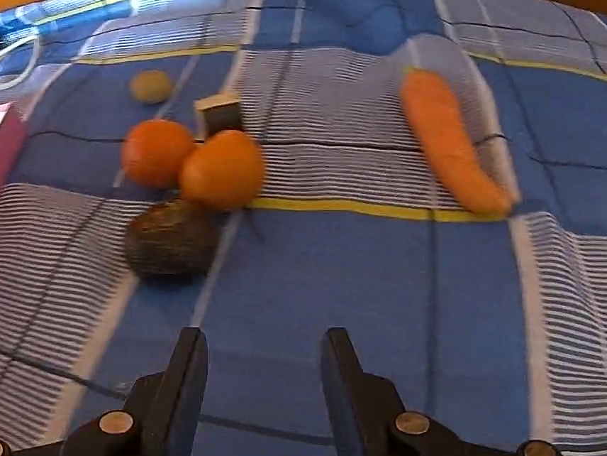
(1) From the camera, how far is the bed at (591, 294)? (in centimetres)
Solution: Roughly 14.9 centimetres.
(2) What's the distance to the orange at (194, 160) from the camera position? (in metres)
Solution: Roughly 0.203 metres.
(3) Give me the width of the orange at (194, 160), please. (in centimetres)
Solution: Roughly 3.7 centimetres.
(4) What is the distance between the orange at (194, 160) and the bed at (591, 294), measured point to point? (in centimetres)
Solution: Roughly 19.4 centimetres.
